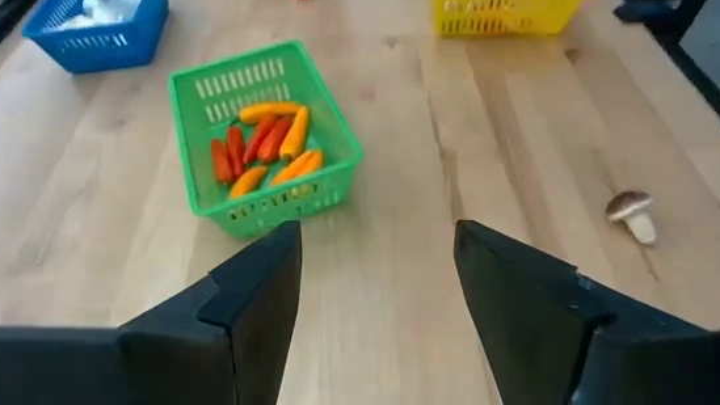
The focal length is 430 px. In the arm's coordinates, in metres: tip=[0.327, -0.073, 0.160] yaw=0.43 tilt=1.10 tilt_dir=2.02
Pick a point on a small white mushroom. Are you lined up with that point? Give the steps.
Small white mushroom: at (627, 209)
Spot straight below the gripper: below the picture
Error right in the picture ≈ 0.171 m
Error up in the picture ≈ 0.110 m
Picture right, in the arm's axes = (cos(yaw), sin(yaw)) = (cos(0.43), sin(0.43)) = (0.909, 0.417)
Picture up, in the arm's axes = (-sin(yaw), cos(yaw)) = (-0.417, 0.909)
Move = error right · picture right + error up · picture up = 0.171 · (0.909, 0.417) + 0.110 · (-0.417, 0.909) = (0.110, 0.171) m
New position = tip + move = (0.327, -0.073) + (0.110, 0.171) = (0.437, 0.098) m
Length of the move = √(0.110² + 0.171²) = 0.203 m
Lined up (within 0.02 m)? 0.203 ≥ 0.02, so no
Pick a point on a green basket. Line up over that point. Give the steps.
Green basket: at (272, 72)
Spot straight below the gripper: below the picture
Error right in the picture ≈ -0.075 m
Error up in the picture ≈ 0.257 m
Picture right, in the arm's axes = (cos(yaw), sin(yaw)) = (cos(0.43), sin(0.43)) = (0.909, 0.417)
Picture up, in the arm's axes = (-sin(yaw), cos(yaw)) = (-0.417, 0.909)
Move = error right · picture right + error up · picture up = -0.075 · (0.909, 0.417) + 0.257 · (-0.417, 0.909) = (-0.175, 0.202) m
New position = tip + move = (0.327, -0.073) + (-0.175, 0.202) = (0.152, 0.129) m
Length of the move = √((-0.175)² + 0.202²) = 0.267 m
Lined up already (within 0.02 m)? 0.267 ≥ 0.02, so no
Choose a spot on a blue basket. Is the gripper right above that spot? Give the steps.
Blue basket: at (108, 46)
Spot straight below the gripper: below the picture
Error right in the picture ≈ -0.250 m
Error up in the picture ≈ 0.325 m
Picture right, in the arm's axes = (cos(yaw), sin(yaw)) = (cos(0.43), sin(0.43)) = (0.909, 0.417)
Picture up, in the arm's axes = (-sin(yaw), cos(yaw)) = (-0.417, 0.909)
Move = error right · picture right + error up · picture up = -0.250 · (0.909, 0.417) + 0.325 · (-0.417, 0.909) = (-0.363, 0.191) m
New position = tip + move = (0.327, -0.073) + (-0.363, 0.191) = (-0.036, 0.118) m
Length of the move = √((-0.363)² + 0.191²) = 0.410 m
Lined up (within 0.02 m)? 0.410 ≥ 0.02, so no
